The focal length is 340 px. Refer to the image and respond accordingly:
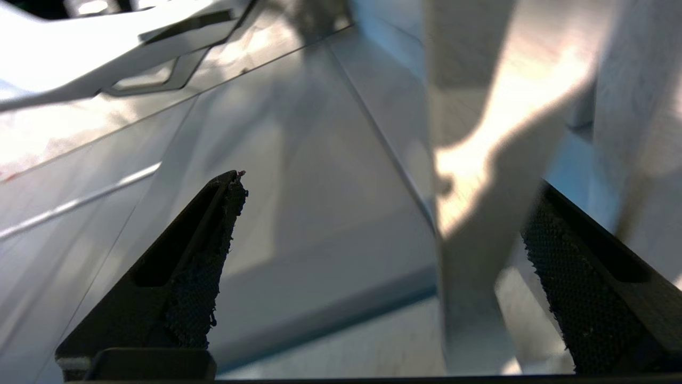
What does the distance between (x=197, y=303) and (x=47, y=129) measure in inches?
37.47

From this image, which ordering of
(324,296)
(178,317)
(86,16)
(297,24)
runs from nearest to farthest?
1. (178,317)
2. (324,296)
3. (86,16)
4. (297,24)

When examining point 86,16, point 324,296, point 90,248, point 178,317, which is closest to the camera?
point 178,317

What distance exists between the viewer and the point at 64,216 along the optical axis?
1.549ft

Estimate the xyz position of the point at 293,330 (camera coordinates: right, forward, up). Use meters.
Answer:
(-0.029, 0.204, -0.082)

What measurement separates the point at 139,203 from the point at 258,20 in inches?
19.49

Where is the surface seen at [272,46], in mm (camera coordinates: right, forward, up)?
(-150, 745, 321)

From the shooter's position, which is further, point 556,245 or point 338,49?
point 338,49

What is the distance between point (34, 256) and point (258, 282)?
1.158 feet

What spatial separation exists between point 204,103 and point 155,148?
0.465 feet

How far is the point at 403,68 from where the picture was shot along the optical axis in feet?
1.465

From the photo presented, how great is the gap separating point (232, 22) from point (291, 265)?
46.7cm

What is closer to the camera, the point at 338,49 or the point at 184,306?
the point at 184,306

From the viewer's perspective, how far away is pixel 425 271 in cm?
20.2

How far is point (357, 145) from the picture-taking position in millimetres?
340

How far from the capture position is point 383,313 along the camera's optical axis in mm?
191

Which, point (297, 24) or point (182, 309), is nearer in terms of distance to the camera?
point (182, 309)

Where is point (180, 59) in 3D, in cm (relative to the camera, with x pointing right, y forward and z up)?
(-27.8, 59.1, 23.2)

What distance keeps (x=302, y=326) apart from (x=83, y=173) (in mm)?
600

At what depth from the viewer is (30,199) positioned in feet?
1.961

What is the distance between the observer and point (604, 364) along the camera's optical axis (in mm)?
72

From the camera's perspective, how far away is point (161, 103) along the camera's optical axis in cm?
76.9

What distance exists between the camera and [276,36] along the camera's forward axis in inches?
28.98
